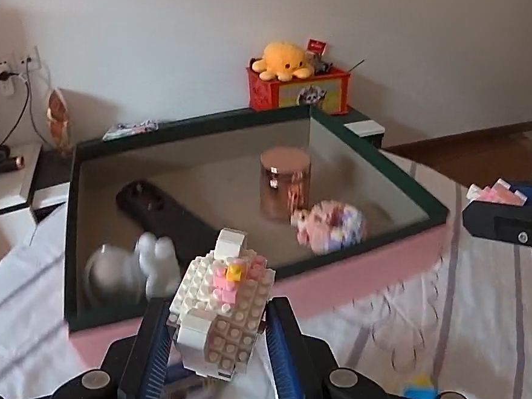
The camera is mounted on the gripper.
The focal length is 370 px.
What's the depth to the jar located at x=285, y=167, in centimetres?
30.9 centimetres

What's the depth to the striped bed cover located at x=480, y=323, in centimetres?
21.8 centimetres

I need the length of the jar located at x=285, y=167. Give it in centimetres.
6.7 centimetres

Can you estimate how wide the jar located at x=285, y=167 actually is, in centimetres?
4.2 centimetres

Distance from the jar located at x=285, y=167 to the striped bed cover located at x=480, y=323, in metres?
0.206 metres

